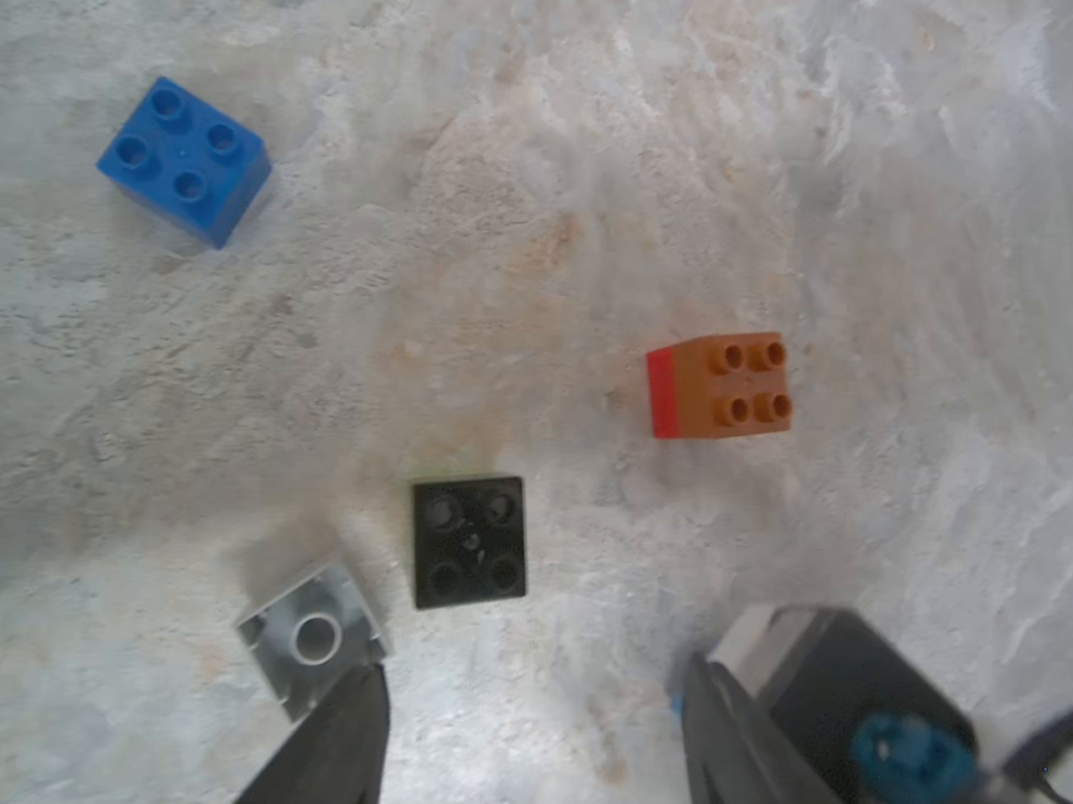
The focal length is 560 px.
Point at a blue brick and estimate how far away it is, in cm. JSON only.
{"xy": [184, 158], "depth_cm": 15.7}
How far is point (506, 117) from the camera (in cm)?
20.5
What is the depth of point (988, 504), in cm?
25.9
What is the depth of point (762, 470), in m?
0.224
